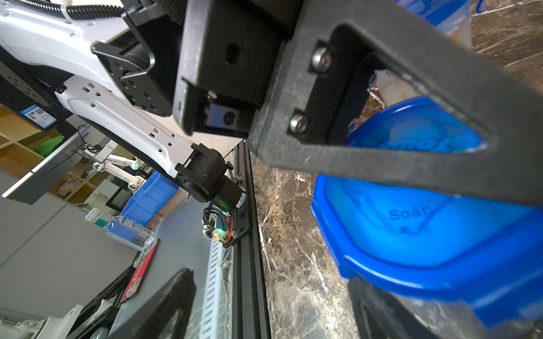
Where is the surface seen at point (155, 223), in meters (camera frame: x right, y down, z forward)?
(-0.473, 0.210, 0.775)

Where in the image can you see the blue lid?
(411, 229)

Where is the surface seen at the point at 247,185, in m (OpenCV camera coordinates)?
(-0.057, 0.038, 0.464)

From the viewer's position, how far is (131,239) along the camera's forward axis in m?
0.683

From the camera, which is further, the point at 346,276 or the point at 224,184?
the point at 224,184

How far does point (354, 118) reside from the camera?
0.279 feet

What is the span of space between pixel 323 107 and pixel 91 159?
969 millimetres

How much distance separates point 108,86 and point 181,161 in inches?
6.61

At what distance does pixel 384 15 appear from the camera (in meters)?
0.052

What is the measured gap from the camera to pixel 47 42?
0.183 metres

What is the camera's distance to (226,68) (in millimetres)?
63

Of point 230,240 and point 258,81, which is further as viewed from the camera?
point 230,240

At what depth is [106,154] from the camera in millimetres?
751

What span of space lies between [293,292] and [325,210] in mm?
191

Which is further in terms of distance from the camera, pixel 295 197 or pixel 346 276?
pixel 295 197

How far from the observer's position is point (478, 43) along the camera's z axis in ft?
0.900

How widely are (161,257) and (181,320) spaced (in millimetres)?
574

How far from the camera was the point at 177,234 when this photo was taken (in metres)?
0.575
